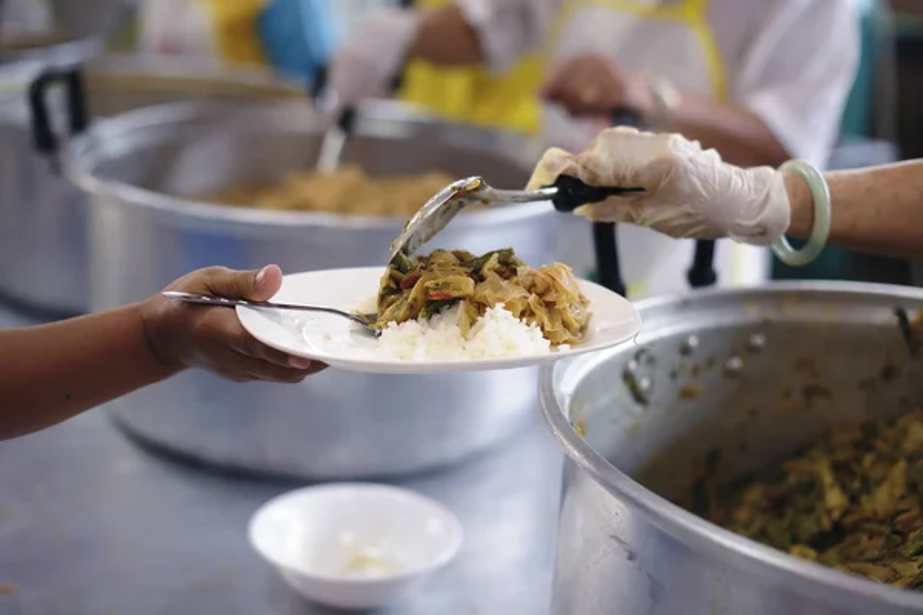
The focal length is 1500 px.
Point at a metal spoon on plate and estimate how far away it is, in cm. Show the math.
Pixel: (269, 305)
Opposite edges: (162, 292), (374, 322)
Size in the image = √((374 − 162)² + (322 − 292)²) = 214 px
True size ≈ 13.0 cm
Depth = focal length × true size / size in the image = 1500 × 13.0 / 214 = 91.1 cm
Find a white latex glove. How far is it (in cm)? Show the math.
Pixel: (674, 188)
Opposite edges: (542, 157), (788, 212)
Size in the image = √((788 − 542)² + (212 − 157)²) = 252 px
True size ≈ 16.6 cm
Depth = focal length × true size / size in the image = 1500 × 16.6 / 252 = 98.8 cm
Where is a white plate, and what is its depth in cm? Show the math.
Pixel: (360, 348)
Opposite edges: (240, 320), (637, 332)
Size in the image = √((637 − 240)² + (332 − 320)²) = 397 px
True size ≈ 23.7 cm
Depth = focal length × true size / size in the image = 1500 × 23.7 / 397 = 89.5 cm
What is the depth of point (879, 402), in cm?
113.0
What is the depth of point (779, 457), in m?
1.152
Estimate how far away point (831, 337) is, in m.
1.112
